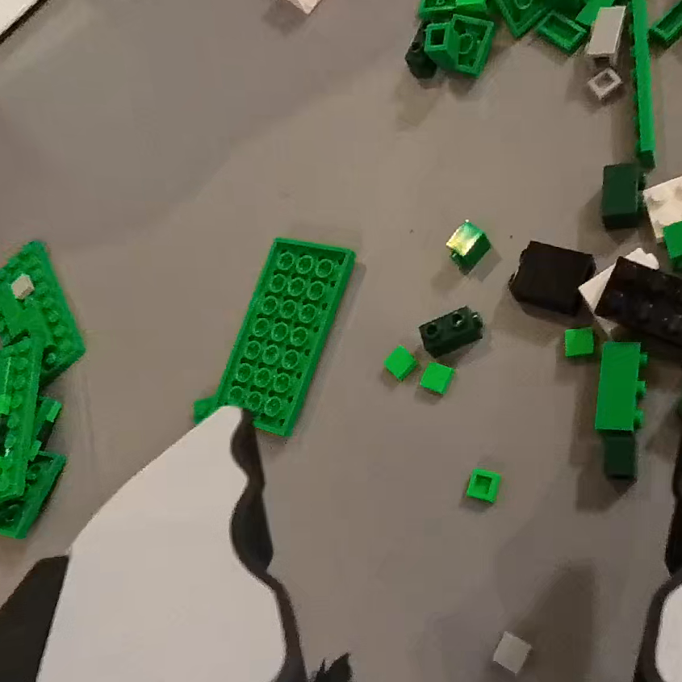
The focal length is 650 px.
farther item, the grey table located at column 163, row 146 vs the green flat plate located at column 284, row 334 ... The grey table.
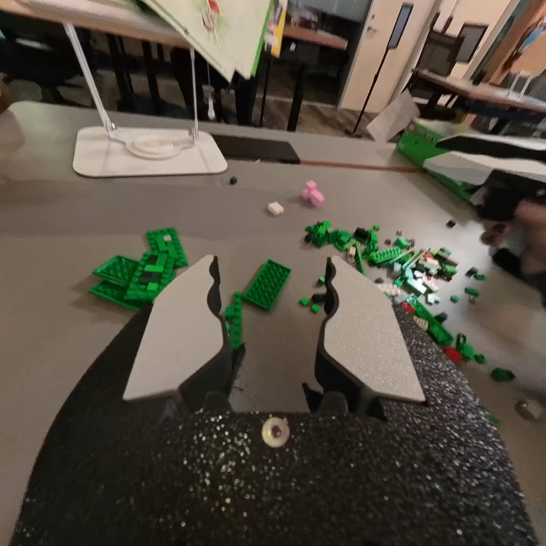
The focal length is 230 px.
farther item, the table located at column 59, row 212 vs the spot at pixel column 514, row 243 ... The table located at column 59, row 212.
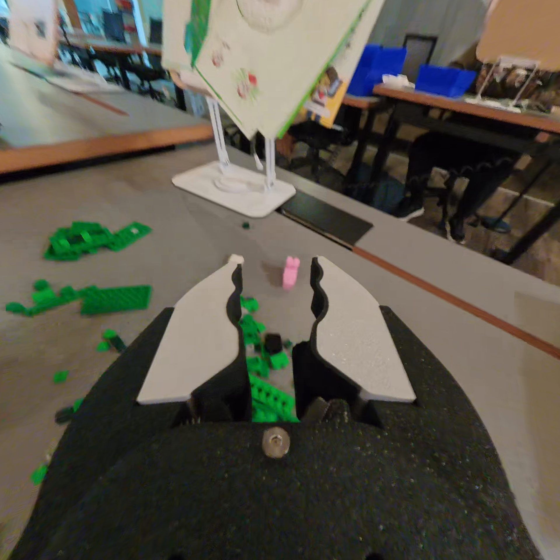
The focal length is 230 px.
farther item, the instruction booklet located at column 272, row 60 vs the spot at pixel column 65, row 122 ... The spot at pixel column 65, row 122.
